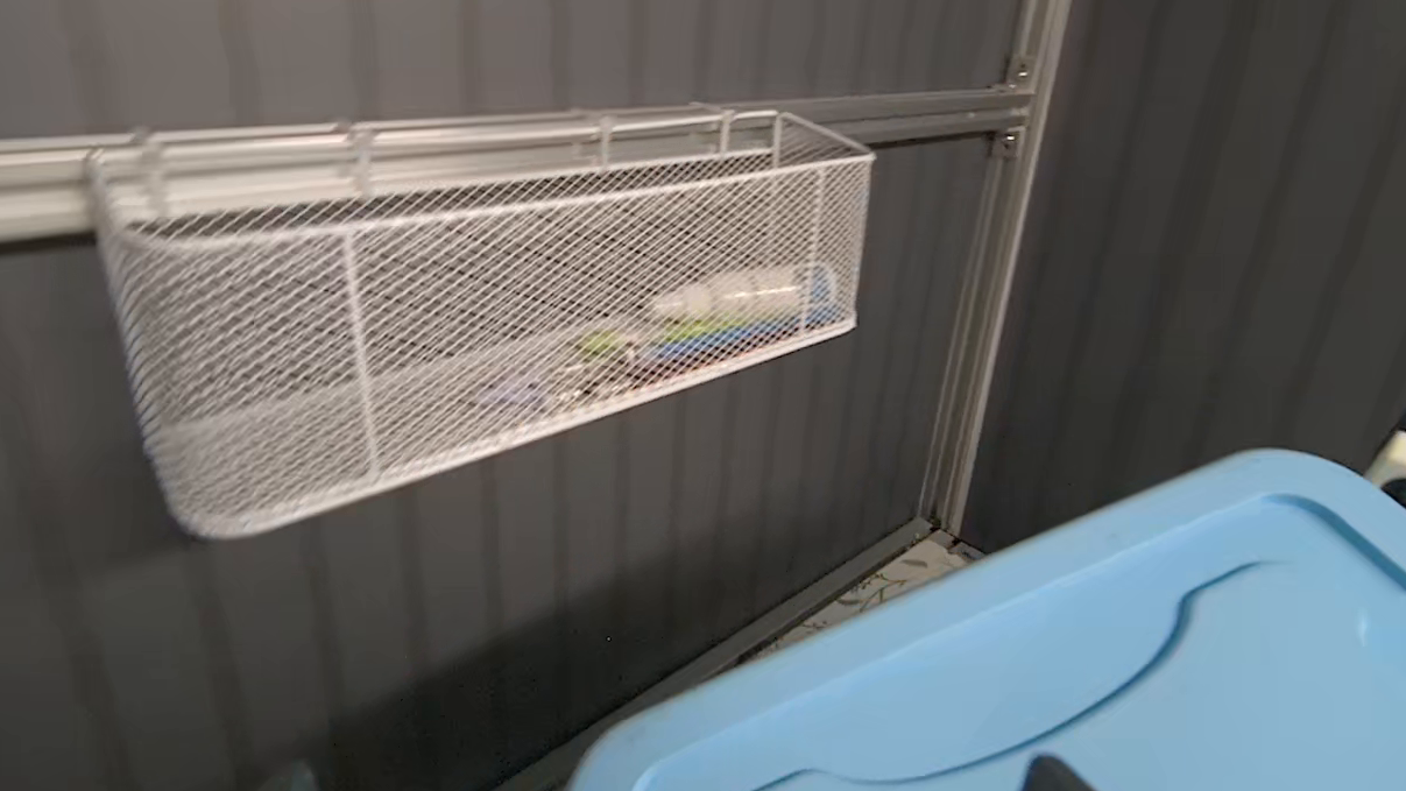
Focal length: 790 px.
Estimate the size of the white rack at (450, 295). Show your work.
Real size ≈ 38.1 cm
Edge pixels: (123, 343), (856, 293)
Size in the image = √((856 - 123)² + (343 - 293)²) = 735 px
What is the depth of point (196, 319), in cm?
26.8
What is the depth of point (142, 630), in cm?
41.0
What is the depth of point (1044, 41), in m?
0.756
